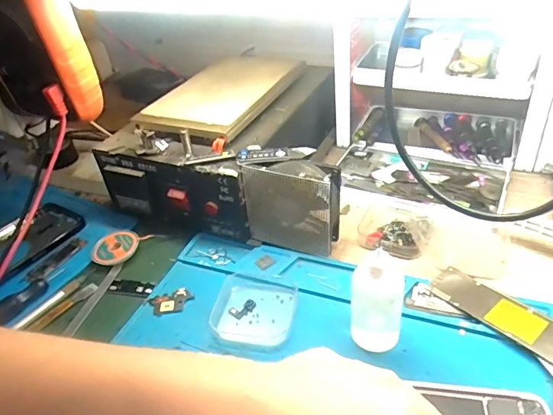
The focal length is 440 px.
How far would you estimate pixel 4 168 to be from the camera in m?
0.56

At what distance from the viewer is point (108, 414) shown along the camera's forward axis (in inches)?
5.33

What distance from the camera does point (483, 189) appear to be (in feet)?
1.48

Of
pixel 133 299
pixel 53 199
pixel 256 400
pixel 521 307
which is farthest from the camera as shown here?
pixel 53 199

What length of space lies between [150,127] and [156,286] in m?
0.14

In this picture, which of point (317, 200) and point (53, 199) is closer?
point (317, 200)

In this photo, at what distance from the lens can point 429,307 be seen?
1.107 feet

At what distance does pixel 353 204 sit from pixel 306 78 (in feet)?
0.51

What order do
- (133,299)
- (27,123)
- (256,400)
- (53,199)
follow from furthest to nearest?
(53,199) > (27,123) > (133,299) > (256,400)

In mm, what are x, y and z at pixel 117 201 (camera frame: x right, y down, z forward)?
(-160, -7, 438)

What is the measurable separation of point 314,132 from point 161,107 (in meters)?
0.17

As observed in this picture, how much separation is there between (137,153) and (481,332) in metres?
0.32

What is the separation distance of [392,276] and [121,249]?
261mm

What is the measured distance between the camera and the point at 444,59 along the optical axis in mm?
470

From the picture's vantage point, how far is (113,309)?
1.215 ft

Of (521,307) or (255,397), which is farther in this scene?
(521,307)

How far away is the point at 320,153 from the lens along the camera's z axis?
0.54m

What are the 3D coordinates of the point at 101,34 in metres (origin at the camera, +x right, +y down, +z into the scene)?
(-0.281, -0.279, 0.703)

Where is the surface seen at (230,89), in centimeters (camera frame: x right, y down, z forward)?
(-5.0, -12.7, 47.0)

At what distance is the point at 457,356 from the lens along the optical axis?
305mm

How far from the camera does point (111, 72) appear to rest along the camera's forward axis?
2.484 ft

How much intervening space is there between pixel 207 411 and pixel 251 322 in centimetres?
20.9
